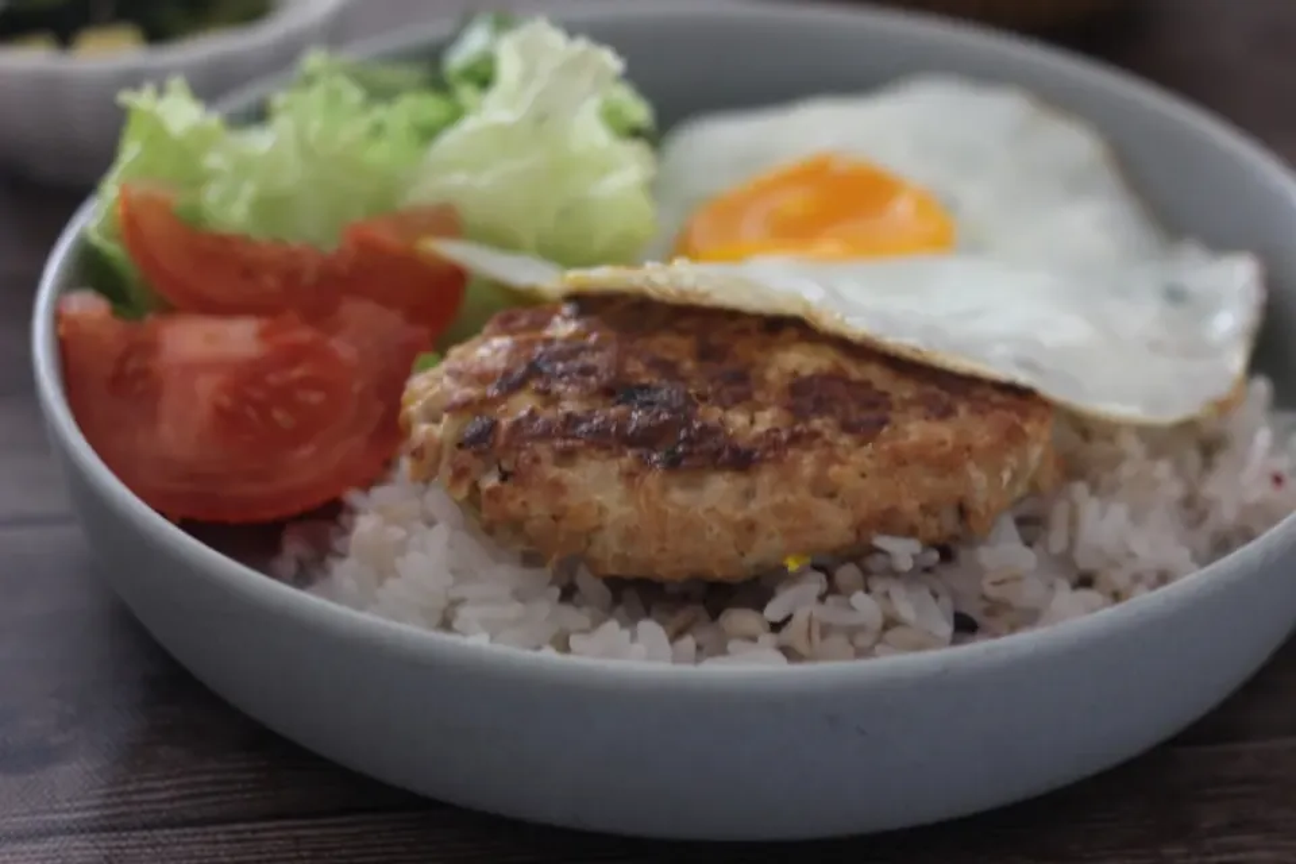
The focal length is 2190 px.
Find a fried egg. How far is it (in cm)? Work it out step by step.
Pixel: (937, 245)
Edges: (438, 245), (1261, 312)
Span in pixels = sqrt((1261 - 438)^2 + (312 - 245)^2) = 826 px
True span: about 13.6 cm
Distance from the camera = focal length * true span / span in pixels = 2190 * 13.6 / 826 = 36.1 cm
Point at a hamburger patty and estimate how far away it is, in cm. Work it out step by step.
Pixel: (710, 438)
Edges: (402, 416), (1050, 459)
Span in pixels = sqrt((1050 - 402)^2 + (459 - 416)^2) = 649 px
True span: about 8.7 cm
Distance from the camera = focal length * true span / span in pixels = 2190 * 8.7 / 649 = 29.4 cm
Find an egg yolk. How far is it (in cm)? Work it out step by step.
Pixel: (818, 216)
Edges: (686, 224), (945, 211)
Span in pixels = sqrt((945 - 686)^2 + (224 - 211)^2) = 259 px
True span: about 4.3 cm
Distance from the camera = focal length * true span / span in pixels = 2190 * 4.3 / 259 = 36.4 cm
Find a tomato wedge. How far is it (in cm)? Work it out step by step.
Pixel: (239, 404)
Edges: (69, 398), (398, 409)
Span in pixels = sqrt((398 - 69)^2 + (409 - 398)^2) = 329 px
True span: about 4.8 cm
Distance from the camera = focal length * true span / span in pixels = 2190 * 4.8 / 329 = 32.0 cm
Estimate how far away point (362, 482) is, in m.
0.319
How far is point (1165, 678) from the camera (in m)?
0.279
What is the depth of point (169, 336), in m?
0.324
